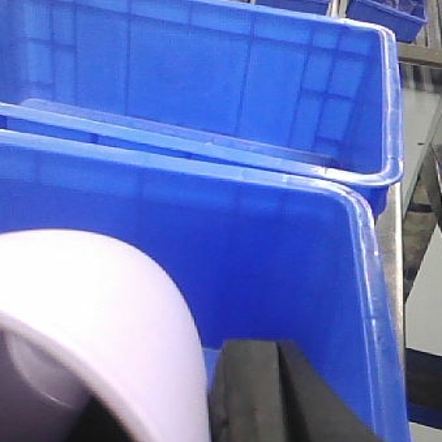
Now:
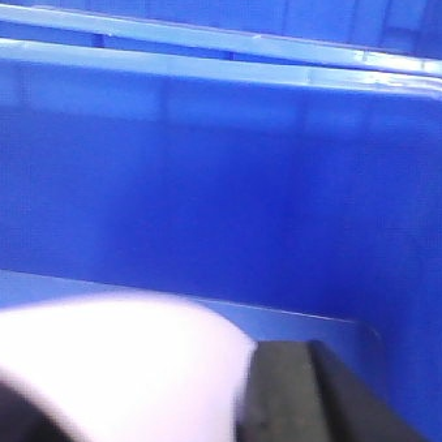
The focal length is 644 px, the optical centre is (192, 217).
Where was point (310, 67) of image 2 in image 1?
[245, 168]
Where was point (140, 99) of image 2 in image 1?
[123, 182]
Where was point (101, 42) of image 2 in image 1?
[96, 139]
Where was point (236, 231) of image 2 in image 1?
[187, 284]
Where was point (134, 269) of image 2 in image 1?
hidden
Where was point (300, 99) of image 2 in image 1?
[236, 189]
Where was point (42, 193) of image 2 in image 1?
hidden
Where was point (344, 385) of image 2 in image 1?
on the gripper
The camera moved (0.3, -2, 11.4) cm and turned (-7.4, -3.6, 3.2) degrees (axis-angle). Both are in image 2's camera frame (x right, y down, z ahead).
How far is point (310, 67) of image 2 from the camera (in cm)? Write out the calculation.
In image 1: (245, 168)
Lens distortion: small
Without the rotation = (245, 168) rotated by (7.4, 3.6, -3.2) degrees = (282, 78)
Disparity in x = 282 - 310 = -28 px
Pixels from centre = 282 - 192 = 90 px
Depth = (focal length * move right - pixels from centre * move ahead) / disparity = (644 * 0.3 - 90 * 11.4) / (-28) = (193.2 - 1026) / (-28) = -832.8 / (-28) = 29.7 cm
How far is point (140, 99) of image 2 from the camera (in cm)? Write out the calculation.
In image 1: (123, 182)
Lens distortion: small
Without the rotation = (123, 182) rotated by (7.4, 3.6, -3.2) degrees = (159, 101)
Disparity in x = 159 - 140 = 19 px
Pixels from centre = 159 - 192 = -33 px
Depth = (focal length * move right - pixels from centre * move ahead) / disparity = (644 * 0.3 - (-33) * 11.4) / 19 = (193.2 - (-376.2)) / 19 = 569.4 / 19 = 30.0 cm
